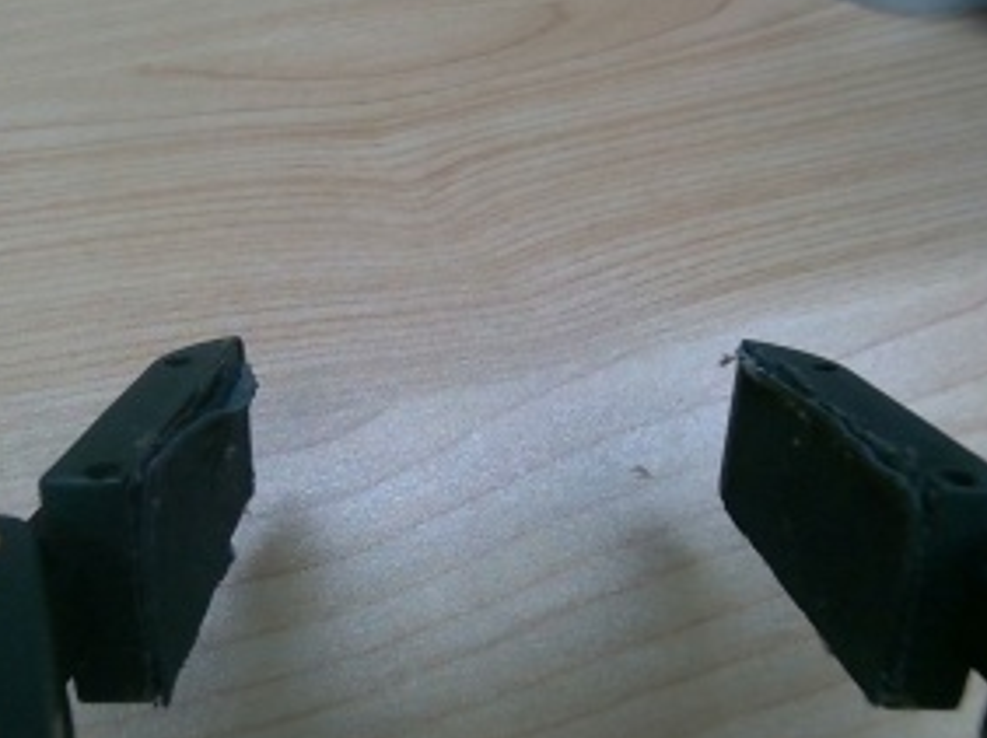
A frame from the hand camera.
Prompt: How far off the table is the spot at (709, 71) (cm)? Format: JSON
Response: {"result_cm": 0.0}

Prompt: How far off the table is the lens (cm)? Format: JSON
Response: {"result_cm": 11.1}

